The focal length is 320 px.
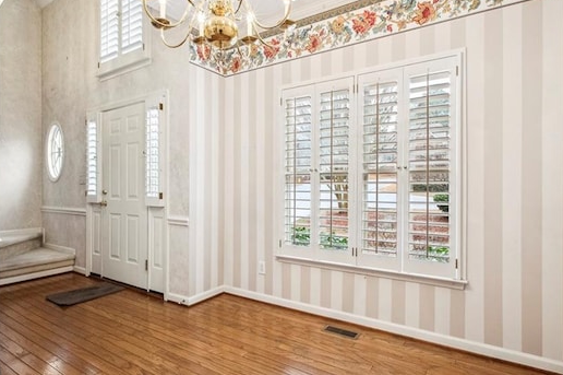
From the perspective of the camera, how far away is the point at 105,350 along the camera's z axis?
2.35 metres

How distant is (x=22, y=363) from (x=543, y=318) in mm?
3493

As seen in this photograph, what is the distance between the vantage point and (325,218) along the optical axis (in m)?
2.97

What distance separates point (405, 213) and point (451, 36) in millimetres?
1369

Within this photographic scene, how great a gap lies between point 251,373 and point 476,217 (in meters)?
1.90

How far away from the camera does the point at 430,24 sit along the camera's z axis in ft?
8.31

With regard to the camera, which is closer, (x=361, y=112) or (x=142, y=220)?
(x=361, y=112)

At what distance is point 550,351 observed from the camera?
2.13m

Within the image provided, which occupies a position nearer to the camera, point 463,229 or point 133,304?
point 463,229

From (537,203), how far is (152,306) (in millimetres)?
3374

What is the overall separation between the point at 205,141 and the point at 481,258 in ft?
8.84

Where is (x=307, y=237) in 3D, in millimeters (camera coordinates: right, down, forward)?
(242, 478, 3085)

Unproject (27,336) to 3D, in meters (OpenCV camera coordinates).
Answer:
(-2.04, 1.19, 2.56)

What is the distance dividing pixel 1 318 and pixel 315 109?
11.3ft

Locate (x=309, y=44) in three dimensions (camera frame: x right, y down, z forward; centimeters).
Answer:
(26, -136, 310)

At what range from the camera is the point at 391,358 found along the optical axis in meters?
2.29

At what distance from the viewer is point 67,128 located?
4776 millimetres

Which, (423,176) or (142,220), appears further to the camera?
(142,220)

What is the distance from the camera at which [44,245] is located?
5052 millimetres

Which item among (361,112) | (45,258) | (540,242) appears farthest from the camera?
(45,258)

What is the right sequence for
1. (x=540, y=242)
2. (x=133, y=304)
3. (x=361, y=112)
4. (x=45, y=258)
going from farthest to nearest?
(x=45, y=258) → (x=133, y=304) → (x=361, y=112) → (x=540, y=242)

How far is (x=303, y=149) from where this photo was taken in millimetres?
3091

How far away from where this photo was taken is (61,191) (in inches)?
191
